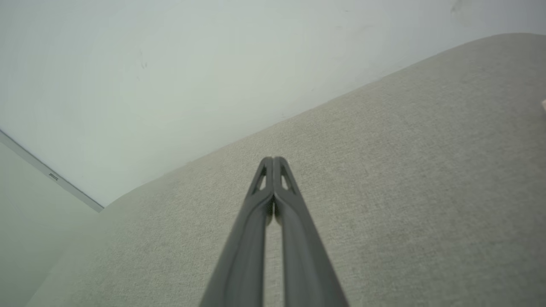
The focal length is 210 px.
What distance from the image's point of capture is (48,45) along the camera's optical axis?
0.563m

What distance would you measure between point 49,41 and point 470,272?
3.134ft

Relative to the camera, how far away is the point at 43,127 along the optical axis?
731mm

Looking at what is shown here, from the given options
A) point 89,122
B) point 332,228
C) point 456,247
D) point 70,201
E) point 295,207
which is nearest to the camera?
point 295,207

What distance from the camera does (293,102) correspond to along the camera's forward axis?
0.598 meters

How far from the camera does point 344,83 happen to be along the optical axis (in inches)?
21.91

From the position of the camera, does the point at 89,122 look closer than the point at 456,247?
No

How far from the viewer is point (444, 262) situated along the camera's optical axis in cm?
14.1

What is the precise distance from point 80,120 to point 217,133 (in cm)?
48.1

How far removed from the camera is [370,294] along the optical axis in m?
0.149

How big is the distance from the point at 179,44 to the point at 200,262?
52.4 cm

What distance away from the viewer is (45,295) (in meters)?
0.385

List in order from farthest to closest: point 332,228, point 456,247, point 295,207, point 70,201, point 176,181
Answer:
1. point 70,201
2. point 176,181
3. point 332,228
4. point 456,247
5. point 295,207

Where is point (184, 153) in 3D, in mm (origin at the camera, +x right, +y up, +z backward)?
(-306, -8, -738)

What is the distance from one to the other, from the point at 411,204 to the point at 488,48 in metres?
0.320

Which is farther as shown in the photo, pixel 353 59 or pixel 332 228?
pixel 353 59

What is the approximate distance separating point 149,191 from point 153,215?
149 millimetres

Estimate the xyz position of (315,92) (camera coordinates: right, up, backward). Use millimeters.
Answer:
(121, 162, -578)

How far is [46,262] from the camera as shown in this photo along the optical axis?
0.781 metres

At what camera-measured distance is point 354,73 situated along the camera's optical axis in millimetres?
541

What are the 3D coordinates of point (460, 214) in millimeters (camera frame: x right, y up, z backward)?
(145, -49, -157)

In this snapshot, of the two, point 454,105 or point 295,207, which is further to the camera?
point 454,105

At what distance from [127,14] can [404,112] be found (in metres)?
0.651
